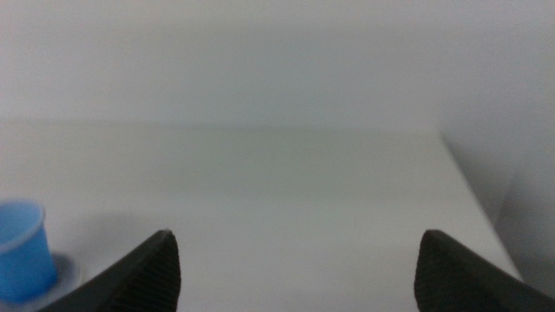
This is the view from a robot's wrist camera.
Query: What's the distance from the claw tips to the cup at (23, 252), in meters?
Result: 0.300m in a straight line.
